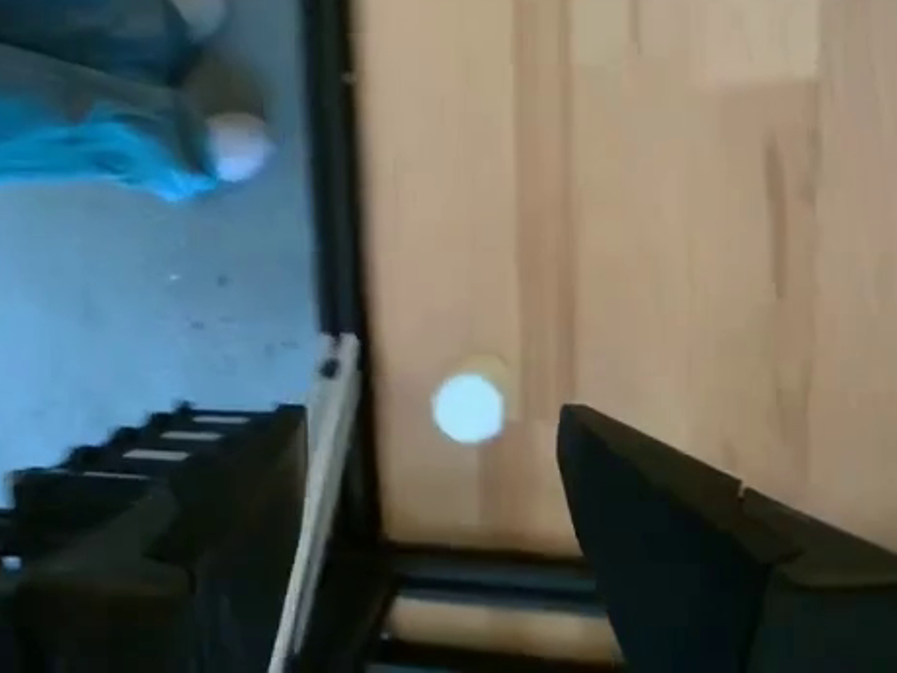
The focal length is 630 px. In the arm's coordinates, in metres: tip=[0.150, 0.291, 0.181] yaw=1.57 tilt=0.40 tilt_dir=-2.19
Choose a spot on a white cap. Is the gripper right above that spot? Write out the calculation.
White cap: pixel (468, 406)
Where the gripper would land: (546, 299)
Gap right in the picture ≈ -0.022 m
Gap up in the picture ≈ -0.035 m
Picture right, in the arm's axes = (cos(yaw), sin(yaw)) = (cos(1.57), sin(1.57)) = (0.001, 1.000)
Picture up, in the arm's axes = (-sin(yaw), cos(yaw)) = (-1.000, 0.001)
Move = gap right * picture right + gap up * picture up = -0.022 * (0.001, 1.000) + (-0.035) * (-1.000, 0.001) = (0.035, -0.022) m
Target = tip + move = (0.150, 0.291) + (0.035, -0.022) = (0.185, 0.269) m
Length of the move = sqrt(0.035^2 + (-0.022)^2) = 0.041 m
Lined up (within 0.02 m)? 0.041 >= 0.02, so no
